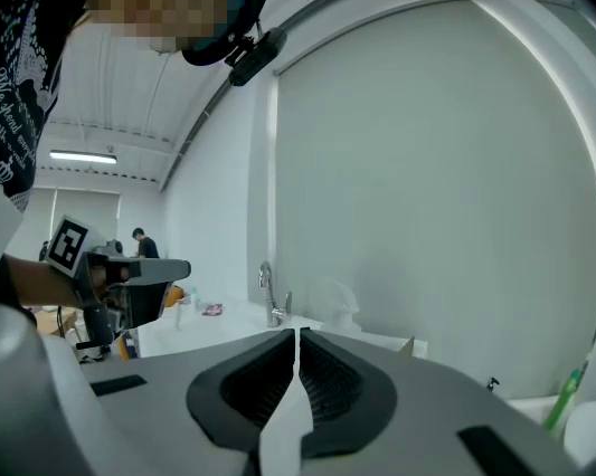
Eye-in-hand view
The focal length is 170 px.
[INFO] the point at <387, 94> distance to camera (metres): 0.586
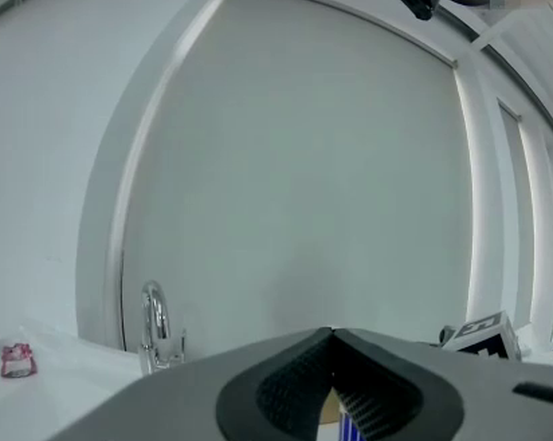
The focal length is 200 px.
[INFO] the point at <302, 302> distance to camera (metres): 0.659
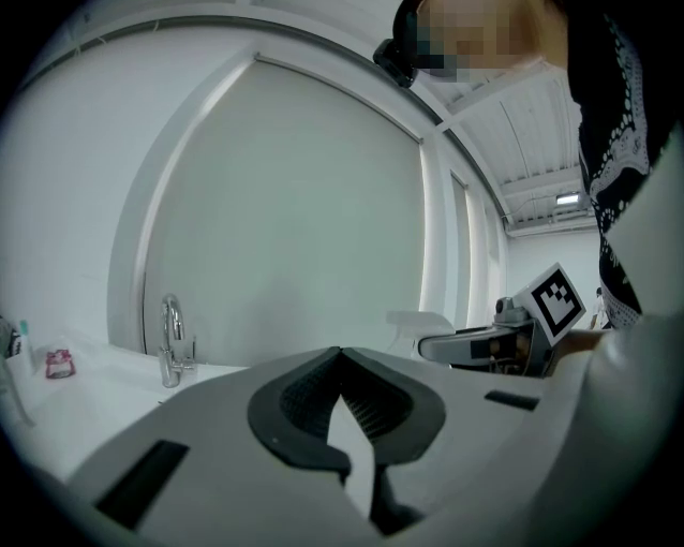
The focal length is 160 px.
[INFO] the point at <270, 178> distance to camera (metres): 0.638
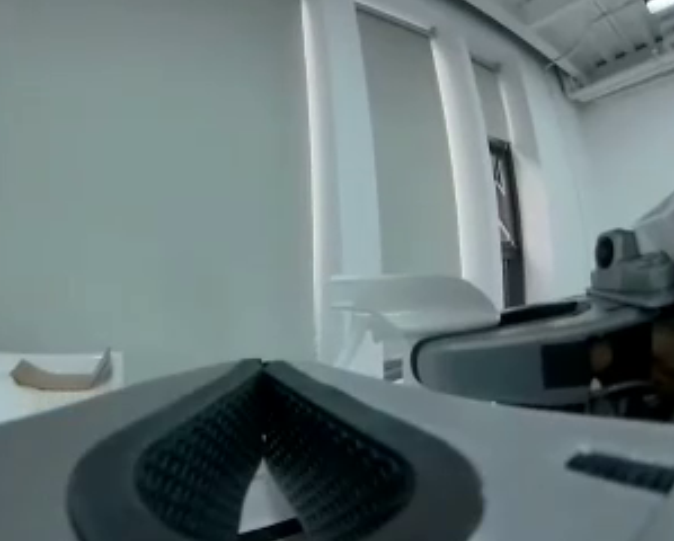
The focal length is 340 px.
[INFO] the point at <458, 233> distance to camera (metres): 1.999
